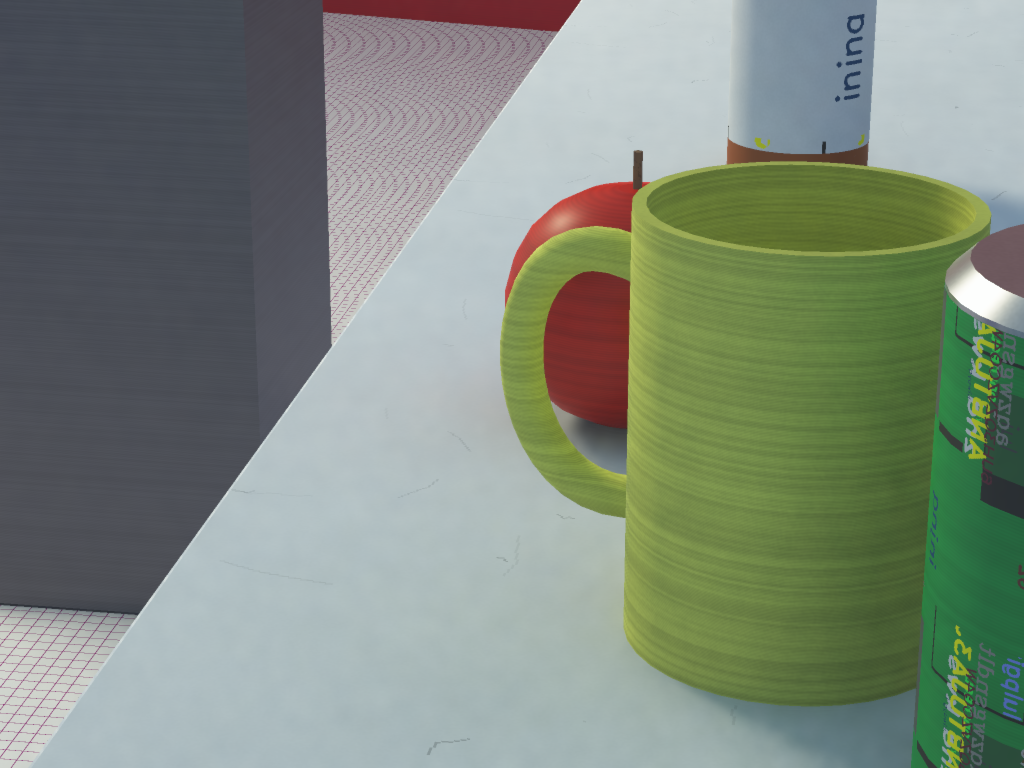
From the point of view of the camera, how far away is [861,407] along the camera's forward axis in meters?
0.448

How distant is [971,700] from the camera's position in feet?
1.285

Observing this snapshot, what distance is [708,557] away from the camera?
18.34 inches

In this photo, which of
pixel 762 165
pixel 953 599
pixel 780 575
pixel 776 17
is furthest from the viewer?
pixel 776 17

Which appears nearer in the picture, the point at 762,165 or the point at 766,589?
the point at 766,589

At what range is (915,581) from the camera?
46.8 cm

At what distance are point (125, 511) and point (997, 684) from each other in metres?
1.602

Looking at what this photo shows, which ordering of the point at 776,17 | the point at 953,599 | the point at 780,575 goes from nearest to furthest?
the point at 953,599 < the point at 780,575 < the point at 776,17

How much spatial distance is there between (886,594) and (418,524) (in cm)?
13.7

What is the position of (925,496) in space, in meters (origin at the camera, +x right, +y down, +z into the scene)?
(0.084, 0.023, 0.462)

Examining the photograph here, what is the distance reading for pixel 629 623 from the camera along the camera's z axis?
496 millimetres

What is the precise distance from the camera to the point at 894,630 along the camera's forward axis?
18.45 inches

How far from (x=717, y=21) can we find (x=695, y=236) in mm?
743

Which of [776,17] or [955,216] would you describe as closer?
[955,216]

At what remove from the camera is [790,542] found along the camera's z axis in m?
0.458

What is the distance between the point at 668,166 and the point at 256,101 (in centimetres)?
97.9

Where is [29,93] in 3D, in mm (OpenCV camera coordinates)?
(-386, -232, 1820)

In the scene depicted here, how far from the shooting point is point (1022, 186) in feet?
2.830

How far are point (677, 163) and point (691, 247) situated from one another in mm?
452

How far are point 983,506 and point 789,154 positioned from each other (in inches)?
18.92

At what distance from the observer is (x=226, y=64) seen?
5.860ft

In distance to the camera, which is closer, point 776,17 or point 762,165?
point 762,165

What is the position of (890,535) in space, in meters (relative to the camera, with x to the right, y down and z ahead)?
(0.077, 0.031, 0.460)
